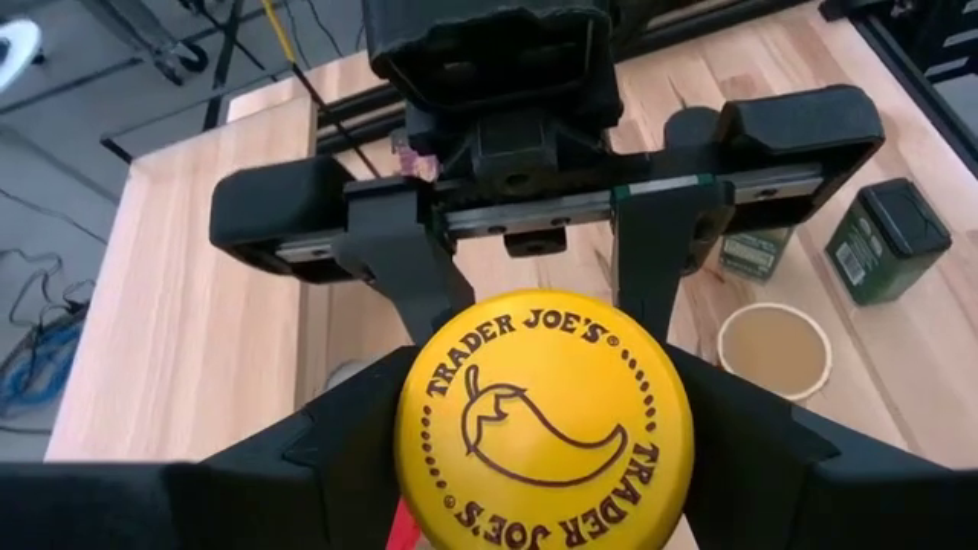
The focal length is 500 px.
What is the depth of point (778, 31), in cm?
51.3
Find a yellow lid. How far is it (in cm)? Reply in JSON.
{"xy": [544, 449], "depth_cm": 7.6}
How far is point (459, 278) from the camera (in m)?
0.155
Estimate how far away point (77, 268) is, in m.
1.902
